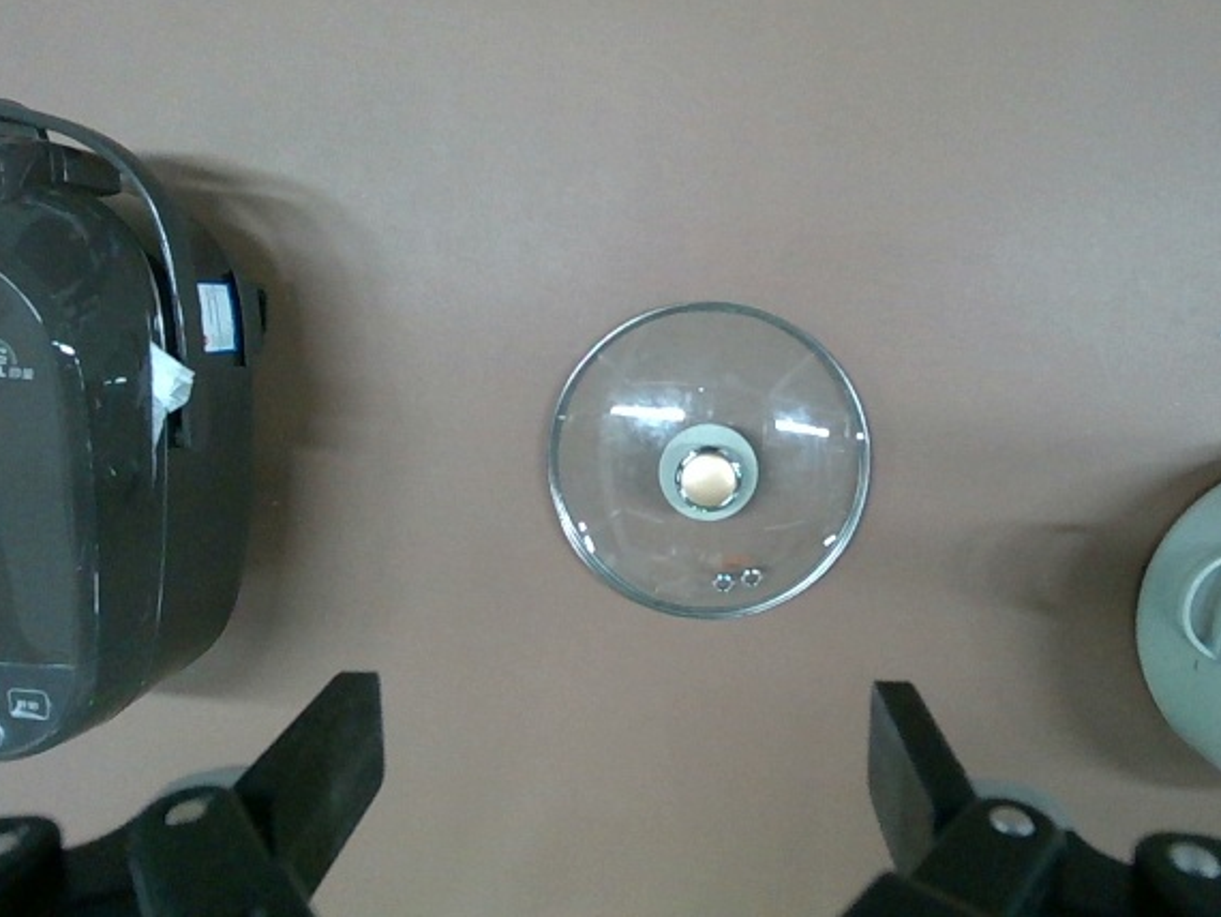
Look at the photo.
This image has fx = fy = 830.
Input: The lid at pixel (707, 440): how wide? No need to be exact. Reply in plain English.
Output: Somewhere near 9 inches.
